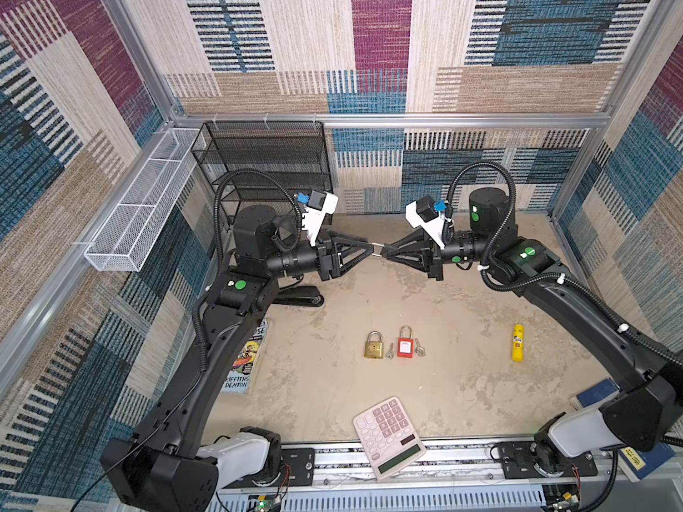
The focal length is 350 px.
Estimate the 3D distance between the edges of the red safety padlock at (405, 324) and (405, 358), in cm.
9.3
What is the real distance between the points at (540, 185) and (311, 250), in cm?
95.3
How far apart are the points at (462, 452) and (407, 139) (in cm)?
84.8
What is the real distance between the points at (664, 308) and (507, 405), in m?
0.43
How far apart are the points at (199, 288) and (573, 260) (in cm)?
123.7
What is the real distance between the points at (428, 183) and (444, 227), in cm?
64.9
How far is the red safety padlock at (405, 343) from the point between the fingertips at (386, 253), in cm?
35.7
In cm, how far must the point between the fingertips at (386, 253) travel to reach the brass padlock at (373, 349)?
36.3
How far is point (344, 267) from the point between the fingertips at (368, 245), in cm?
6.9
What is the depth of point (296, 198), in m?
0.56
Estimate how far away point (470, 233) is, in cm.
60.5
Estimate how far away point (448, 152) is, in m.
1.10
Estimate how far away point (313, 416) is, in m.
0.81
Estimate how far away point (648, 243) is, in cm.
85.5
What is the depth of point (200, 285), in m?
1.10
